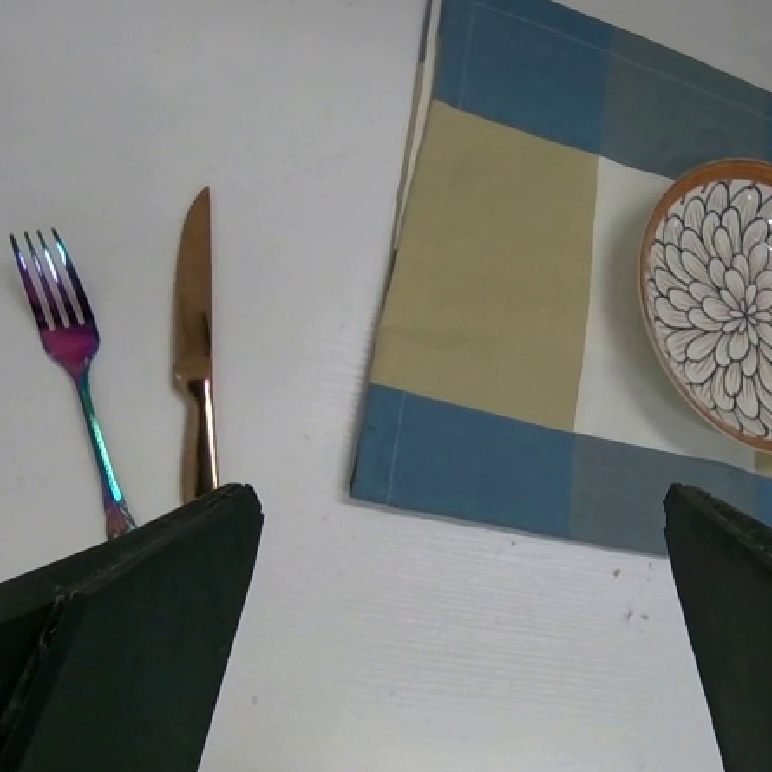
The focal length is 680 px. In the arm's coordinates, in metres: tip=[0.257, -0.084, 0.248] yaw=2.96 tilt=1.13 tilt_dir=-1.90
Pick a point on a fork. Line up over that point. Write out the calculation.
Fork: at (70, 337)
Going straight down, the gripper lands at: (342, 547)
Error right in the picture ≈ -0.143 m
Error up in the picture ≈ 0.103 m
Picture right, in the arm's axes = (cos(yaw), sin(yaw)) = (cos(2.96), sin(2.96)) = (-0.984, 0.181)
Picture up, in the arm's axes = (-sin(yaw), cos(yaw)) = (-0.181, -0.984)
Move = error right × picture right + error up × picture up = -0.143 × (-0.984, 0.181) + 0.103 × (-0.181, -0.984) = (0.122, -0.127) m
Goal = tip + move = (0.257, -0.084) + (0.122, -0.127) = (0.379, -0.211) m
Distance to move = √(0.122² + (-0.127)²) = 0.176 m
Already lined up (within 0.02 m)? 0.176 ≥ 0.02, so no
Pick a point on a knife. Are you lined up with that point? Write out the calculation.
Knife: at (193, 347)
Going straight down, the gripper lands at: (342, 547)
Error right in the picture ≈ -0.084 m
Error up in the picture ≈ 0.105 m
Picture right, in the arm's axes = (cos(yaw), sin(yaw)) = (cos(2.96), sin(2.96)) = (-0.984, 0.181)
Picture up, in the arm's axes = (-sin(yaw), cos(yaw)) = (-0.181, -0.984)
Move = error right × picture right + error up × picture up = -0.084 × (-0.984, 0.181) + 0.105 × (-0.181, -0.984) = (0.064, -0.119) m
Goal = tip + move = (0.257, -0.084) + (0.064, -0.119) = (0.321, -0.203) m
Distance to move = √(0.064² + (-0.119)²) = 0.135 m
Lined up (within 0.02 m)? 0.135 ≥ 0.02, so no
